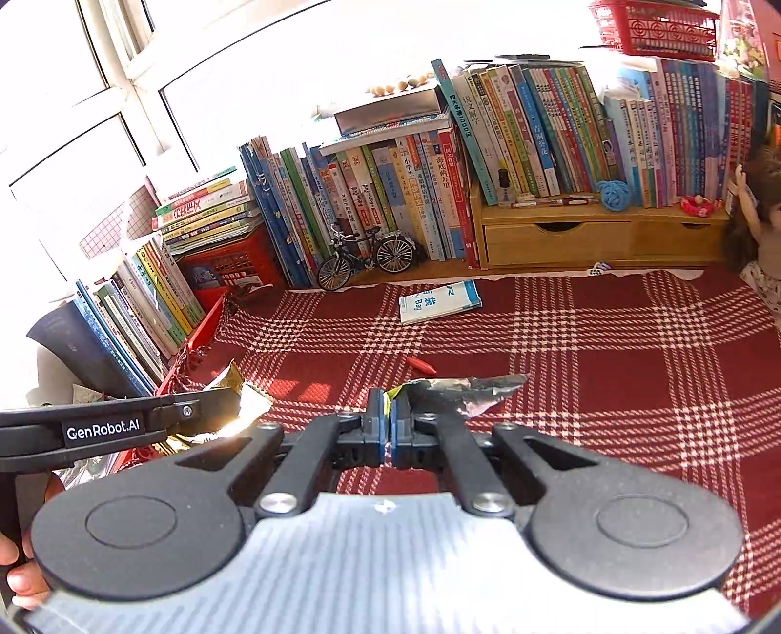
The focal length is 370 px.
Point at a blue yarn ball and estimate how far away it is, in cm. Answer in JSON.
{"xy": [616, 196], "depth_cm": 42.0}
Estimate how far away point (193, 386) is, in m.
0.515
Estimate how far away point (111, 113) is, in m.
0.614
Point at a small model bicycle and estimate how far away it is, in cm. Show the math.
Location: (391, 251)
Edges: (328, 258), (414, 259)
Size in pixels = sqrt((414 - 328)**2 + (259 - 258)**2) = 86 px
Physical size ~ 14.9 cm
Distance = focal length * physical size / size in pixels = 370 * 14.9 / 86 = 64.1 cm
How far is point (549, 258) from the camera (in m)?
0.526
